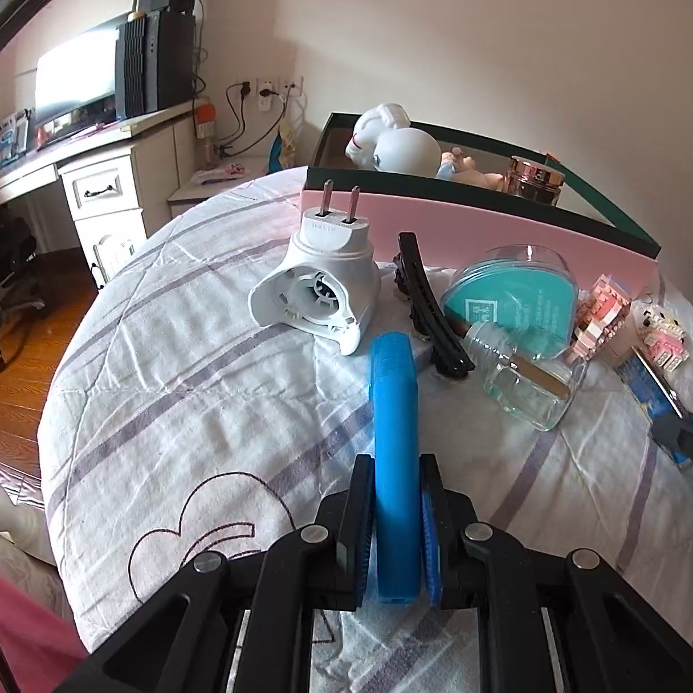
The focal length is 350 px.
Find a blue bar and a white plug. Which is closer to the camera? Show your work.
Blue bar: pixel (394, 433), depth ~ 10.5 cm
White plug: pixel (319, 280), depth ~ 14.1 cm
Depths: 10.5 < 14.1
Closer: blue bar
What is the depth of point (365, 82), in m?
0.910
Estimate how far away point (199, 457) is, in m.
0.108
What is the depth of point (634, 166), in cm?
111.4
